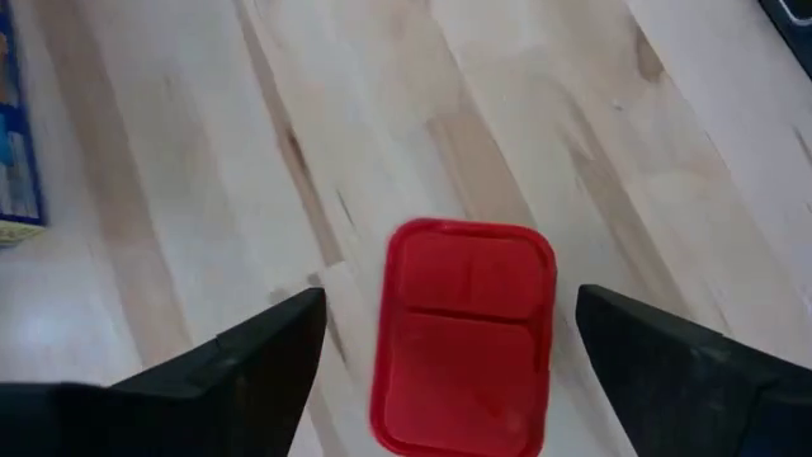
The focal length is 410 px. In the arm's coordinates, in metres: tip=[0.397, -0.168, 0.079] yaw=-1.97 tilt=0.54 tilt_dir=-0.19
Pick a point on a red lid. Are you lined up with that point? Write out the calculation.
Red lid: pixel (461, 389)
Spot straight below the gripper: (447, 303)
Error right in the picture ≈ 0.003 m
Error up in the picture ≈ -0.023 m
Picture right, in the arm's axes = (cos(yaw), sin(yaw)) = (cos(-1.97), sin(-1.97)) = (-0.389, -0.921)
Picture up, in the arm's axes = (-sin(yaw), cos(yaw)) = (0.921, -0.389)
Move = error right × picture right + error up × picture up = 0.003 × (-0.389, -0.921) + (-0.023) × (0.921, -0.389) = (-0.022, 0.006) m
New position = tip + move = (0.397, -0.168) + (-0.022, 0.006) = (0.375, -0.162) m
Length of the move = √((-0.022)² + 0.006²) = 0.023 m
Lined up (within 0.02 m)? 0.023 ≥ 0.02, so no
